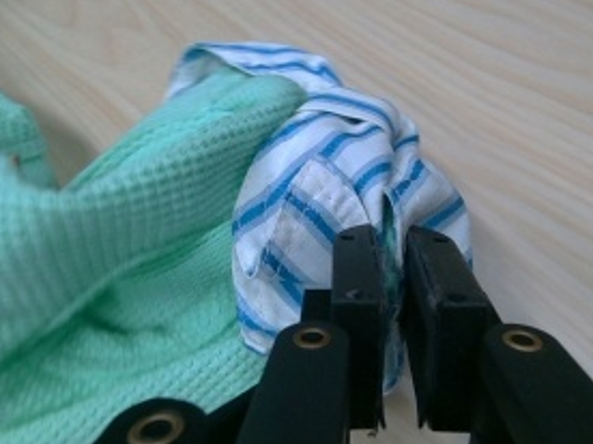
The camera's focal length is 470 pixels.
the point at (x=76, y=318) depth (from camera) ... 11.6 centimeters.
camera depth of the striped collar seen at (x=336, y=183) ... 9.8 centimeters.
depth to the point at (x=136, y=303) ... 12.1 centimeters.
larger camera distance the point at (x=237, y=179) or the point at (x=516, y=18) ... The point at (x=516, y=18).
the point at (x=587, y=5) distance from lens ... 19.2 centimeters.
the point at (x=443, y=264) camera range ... 8.0 centimeters.
